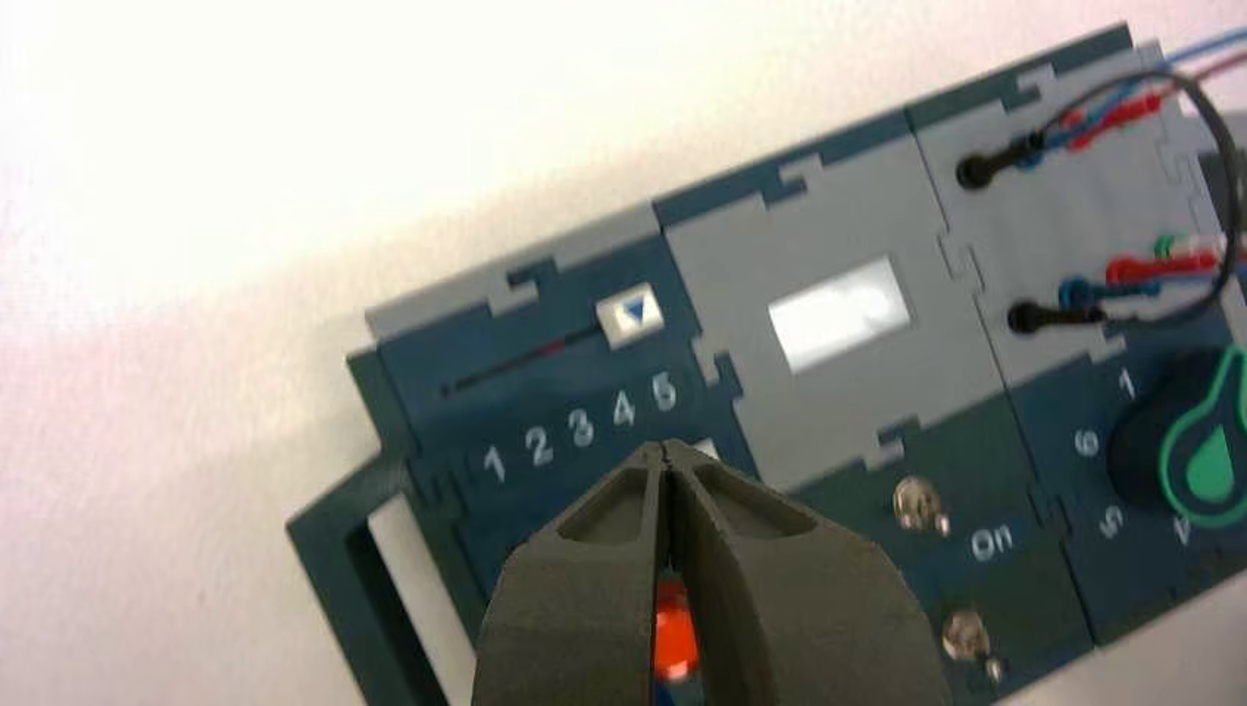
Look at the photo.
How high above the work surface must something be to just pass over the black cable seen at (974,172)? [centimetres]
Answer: Its top is 11 centimetres up.
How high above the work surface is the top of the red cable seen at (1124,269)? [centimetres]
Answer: It reaches 12 centimetres.
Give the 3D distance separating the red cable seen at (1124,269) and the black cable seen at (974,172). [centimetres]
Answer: It's about 7 centimetres.
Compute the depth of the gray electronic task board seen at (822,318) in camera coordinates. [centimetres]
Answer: Approximately 22 centimetres.
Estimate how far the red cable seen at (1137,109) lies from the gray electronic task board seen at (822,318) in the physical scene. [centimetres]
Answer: 12 centimetres or so.
